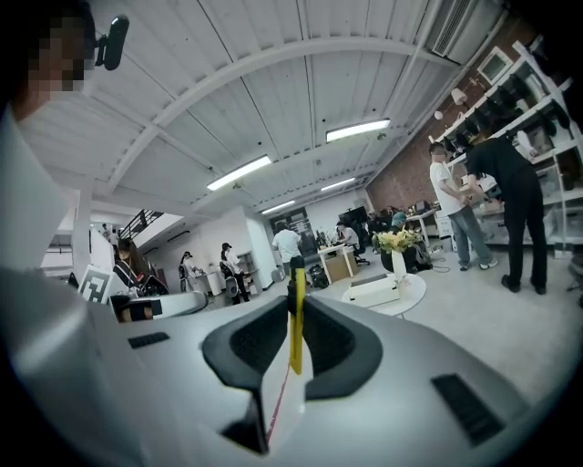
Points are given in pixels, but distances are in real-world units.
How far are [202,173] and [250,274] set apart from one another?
9.396 ft

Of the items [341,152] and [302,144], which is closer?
[302,144]

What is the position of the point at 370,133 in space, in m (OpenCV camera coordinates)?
(1.686, -2.172, 2.500)

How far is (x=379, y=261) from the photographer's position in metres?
3.022

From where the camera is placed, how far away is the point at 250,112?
4.770 ft

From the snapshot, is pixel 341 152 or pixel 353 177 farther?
pixel 353 177

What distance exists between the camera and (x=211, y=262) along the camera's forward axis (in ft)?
13.639

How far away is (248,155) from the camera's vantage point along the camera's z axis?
2288 mm

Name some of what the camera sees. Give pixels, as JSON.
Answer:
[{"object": "yellow utility knife", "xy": [296, 316]}]

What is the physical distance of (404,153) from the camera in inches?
112.96

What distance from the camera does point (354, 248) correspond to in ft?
10.233

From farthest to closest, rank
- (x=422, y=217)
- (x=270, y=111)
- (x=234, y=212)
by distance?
(x=234, y=212) → (x=422, y=217) → (x=270, y=111)

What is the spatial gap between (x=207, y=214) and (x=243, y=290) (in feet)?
8.297

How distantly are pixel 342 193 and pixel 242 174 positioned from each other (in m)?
4.003

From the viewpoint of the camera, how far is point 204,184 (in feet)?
8.452

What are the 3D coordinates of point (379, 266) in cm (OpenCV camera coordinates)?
(184.2, 83.4, 268.7)

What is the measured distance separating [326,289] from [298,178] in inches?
123.99

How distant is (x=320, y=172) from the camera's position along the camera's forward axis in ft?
13.254
